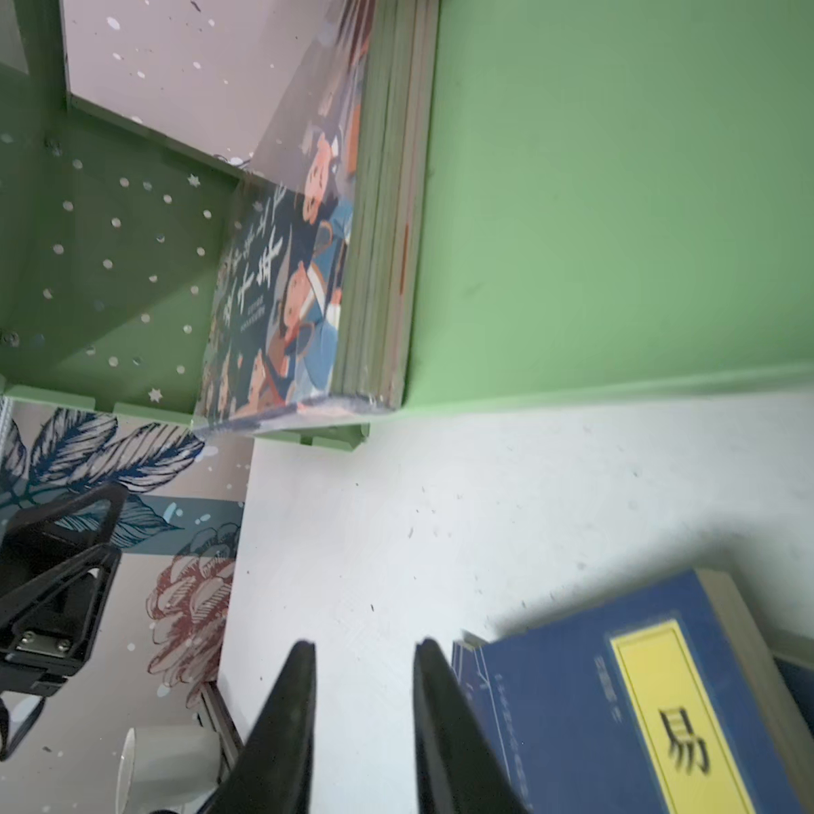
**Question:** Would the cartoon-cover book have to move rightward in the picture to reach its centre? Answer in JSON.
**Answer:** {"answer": "yes"}

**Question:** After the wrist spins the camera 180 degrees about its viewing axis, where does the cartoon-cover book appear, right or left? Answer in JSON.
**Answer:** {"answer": "right"}

